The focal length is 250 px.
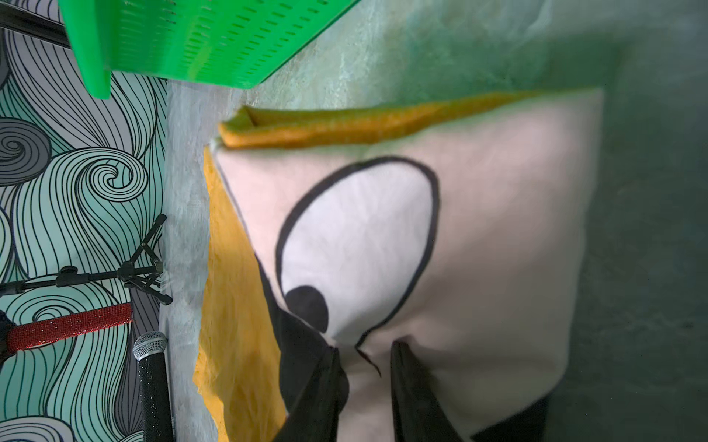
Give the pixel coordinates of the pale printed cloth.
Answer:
(497, 230)

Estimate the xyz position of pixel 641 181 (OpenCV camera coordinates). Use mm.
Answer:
(64, -8, 56)

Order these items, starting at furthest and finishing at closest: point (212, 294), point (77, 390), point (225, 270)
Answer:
point (77, 390) > point (212, 294) > point (225, 270)

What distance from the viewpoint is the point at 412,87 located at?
9.9cm

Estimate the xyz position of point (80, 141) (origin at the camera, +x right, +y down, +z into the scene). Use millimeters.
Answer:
(-601, -158, 540)

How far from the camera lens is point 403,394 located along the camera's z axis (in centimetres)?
7.3

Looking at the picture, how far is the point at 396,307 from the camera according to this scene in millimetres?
84

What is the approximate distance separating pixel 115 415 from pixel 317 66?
35.05 inches

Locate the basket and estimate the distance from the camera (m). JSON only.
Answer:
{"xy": [191, 39], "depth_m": 0.134}

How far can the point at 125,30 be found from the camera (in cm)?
11.9

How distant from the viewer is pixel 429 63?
0.308 feet

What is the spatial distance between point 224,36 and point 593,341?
0.633 ft

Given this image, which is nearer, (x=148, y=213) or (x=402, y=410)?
(x=402, y=410)

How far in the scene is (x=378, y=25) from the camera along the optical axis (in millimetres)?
111

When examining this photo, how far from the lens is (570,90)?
0.063 meters

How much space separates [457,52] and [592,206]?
62 mm

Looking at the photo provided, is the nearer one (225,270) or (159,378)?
(225,270)

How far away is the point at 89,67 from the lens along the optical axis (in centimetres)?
12.9

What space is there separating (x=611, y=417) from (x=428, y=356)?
4.4 cm
